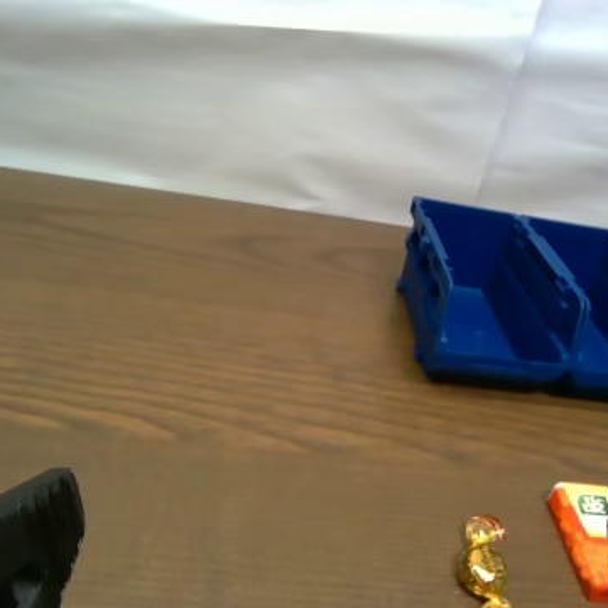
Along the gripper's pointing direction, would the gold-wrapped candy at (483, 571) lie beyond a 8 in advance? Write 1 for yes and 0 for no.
0
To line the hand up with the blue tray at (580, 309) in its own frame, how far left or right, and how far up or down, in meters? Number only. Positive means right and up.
0.15, -0.09
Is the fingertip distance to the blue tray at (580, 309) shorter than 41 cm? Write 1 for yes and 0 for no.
1
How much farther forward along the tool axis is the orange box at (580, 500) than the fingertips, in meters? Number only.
0.17
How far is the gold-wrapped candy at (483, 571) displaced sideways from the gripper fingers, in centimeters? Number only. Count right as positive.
6
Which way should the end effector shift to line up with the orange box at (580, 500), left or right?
right
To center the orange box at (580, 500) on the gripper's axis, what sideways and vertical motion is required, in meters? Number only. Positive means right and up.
0.13, -0.16
